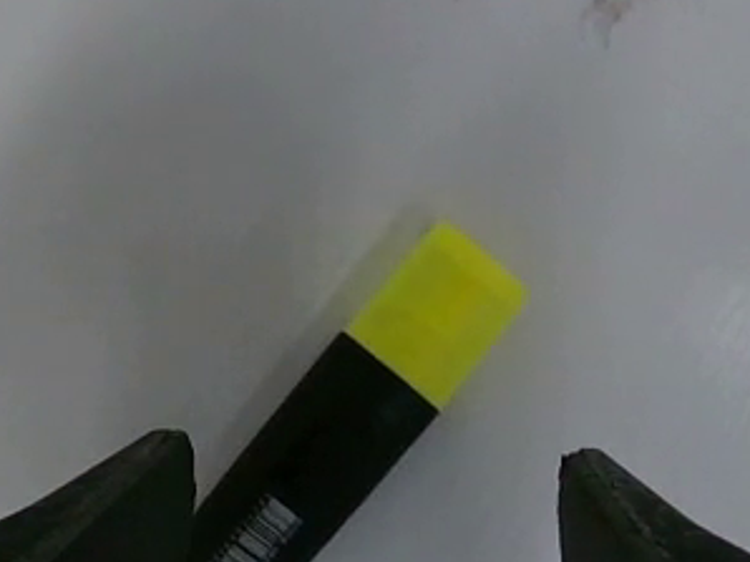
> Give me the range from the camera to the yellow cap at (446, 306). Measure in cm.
20.9
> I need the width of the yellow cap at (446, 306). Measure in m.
0.027
